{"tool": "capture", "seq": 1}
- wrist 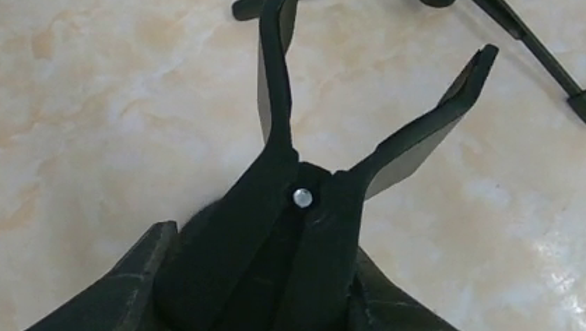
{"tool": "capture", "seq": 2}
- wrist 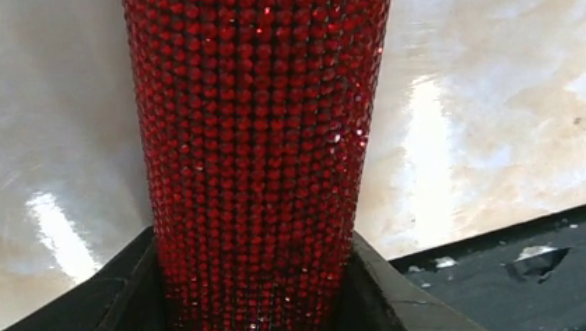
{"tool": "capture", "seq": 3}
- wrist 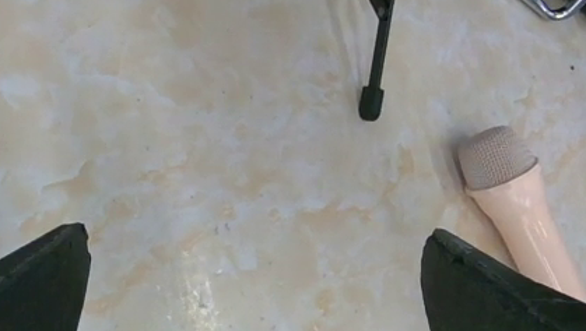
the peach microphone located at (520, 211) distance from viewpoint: 40 centimeters.
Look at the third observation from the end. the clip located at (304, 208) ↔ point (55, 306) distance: 27 centimeters.
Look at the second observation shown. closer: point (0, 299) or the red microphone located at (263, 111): The red microphone located at (263, 111).
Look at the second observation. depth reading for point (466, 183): 16 centimeters.
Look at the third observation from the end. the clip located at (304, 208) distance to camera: 11 centimeters.
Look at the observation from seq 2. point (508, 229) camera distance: 18 centimeters.
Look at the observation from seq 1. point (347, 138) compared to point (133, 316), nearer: Point (133, 316).
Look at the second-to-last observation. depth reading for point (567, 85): 15 centimeters.
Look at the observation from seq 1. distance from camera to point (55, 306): 33 centimeters.
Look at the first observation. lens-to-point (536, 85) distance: 35 centimeters.
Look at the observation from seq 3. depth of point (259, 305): 33 centimeters.
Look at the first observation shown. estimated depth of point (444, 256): 33 centimeters.
